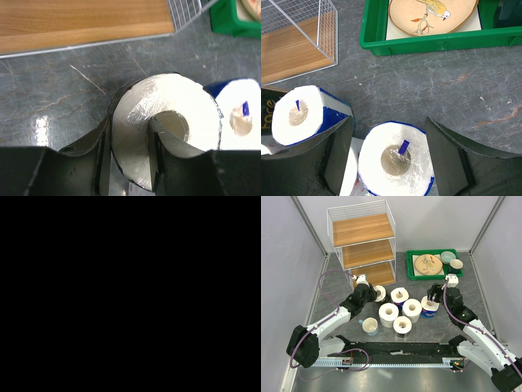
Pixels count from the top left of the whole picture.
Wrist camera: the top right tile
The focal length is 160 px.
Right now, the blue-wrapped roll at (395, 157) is 8.3cm from the gripper tips.
